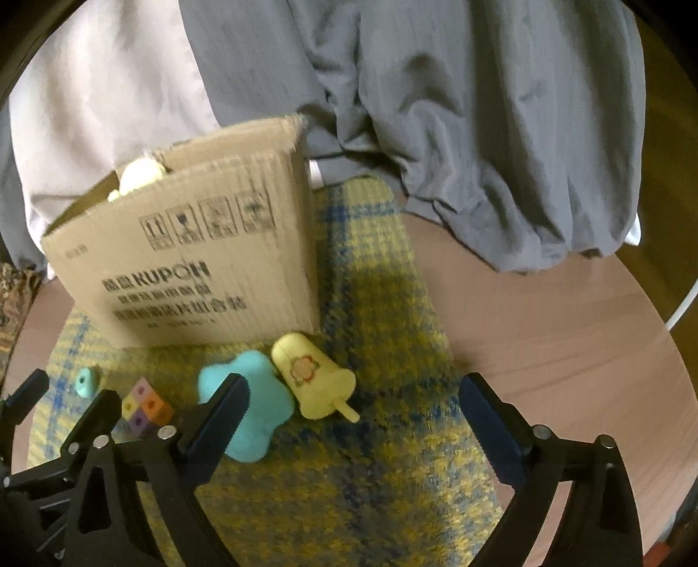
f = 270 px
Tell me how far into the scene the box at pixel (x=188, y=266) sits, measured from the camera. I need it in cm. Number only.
14.7
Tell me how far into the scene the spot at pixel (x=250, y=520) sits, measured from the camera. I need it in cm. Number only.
12.0
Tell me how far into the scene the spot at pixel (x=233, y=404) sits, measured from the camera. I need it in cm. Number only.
9.2
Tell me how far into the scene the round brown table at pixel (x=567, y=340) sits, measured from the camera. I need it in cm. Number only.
20.6
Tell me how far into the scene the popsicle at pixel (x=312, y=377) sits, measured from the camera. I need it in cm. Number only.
15.8
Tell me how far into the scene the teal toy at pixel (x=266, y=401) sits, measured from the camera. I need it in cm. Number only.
15.9
